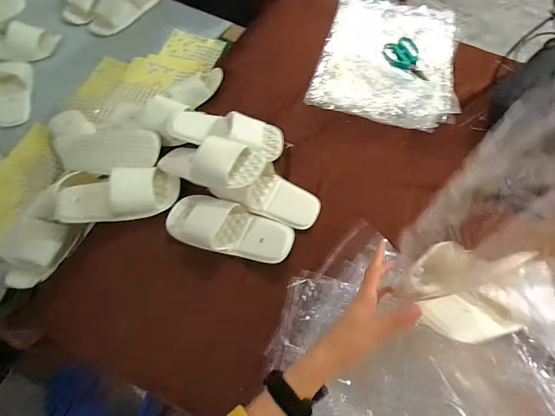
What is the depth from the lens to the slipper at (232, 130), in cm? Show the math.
Opposite edges: (171, 118), (284, 143)
Real size across the view ≈ 24.6 cm
Apparent size = √((284 - 171)² + (143 - 118)²) = 116 px
Focal length ≈ 340 px
Distance = focal length · real size / apparent size = 340 · 24.6 / 116 = 72.1 cm
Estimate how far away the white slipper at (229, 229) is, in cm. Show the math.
Opposite edges: (168, 213), (292, 246)
Real size across the view ≈ 24.2 cm
Apparent size = √((292 - 168)² + (246 - 213)²) = 128 px
Distance = focal length · real size / apparent size = 340 · 24.2 / 128 = 64.3 cm
